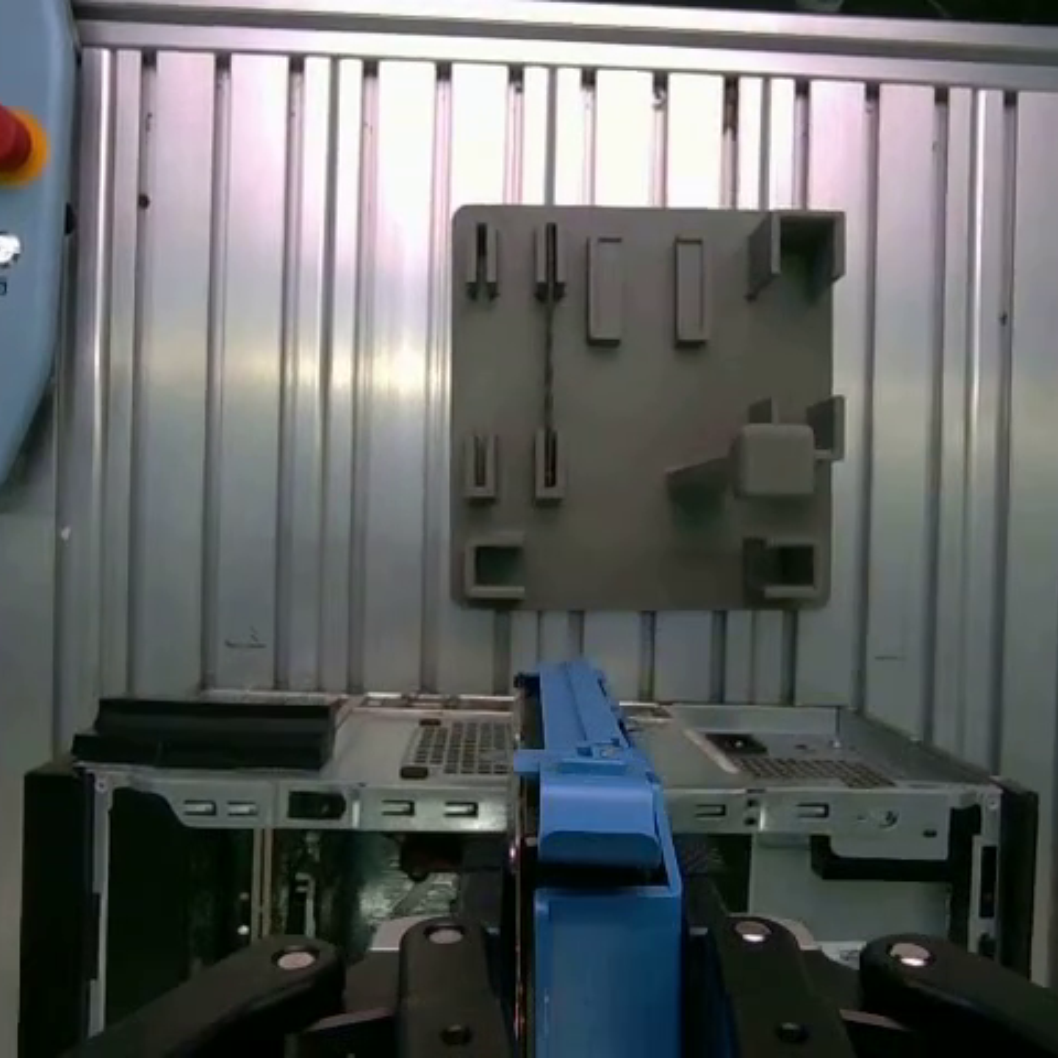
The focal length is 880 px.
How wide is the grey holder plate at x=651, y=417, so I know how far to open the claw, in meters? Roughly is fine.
0.20
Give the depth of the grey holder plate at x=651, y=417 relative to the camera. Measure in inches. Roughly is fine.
19
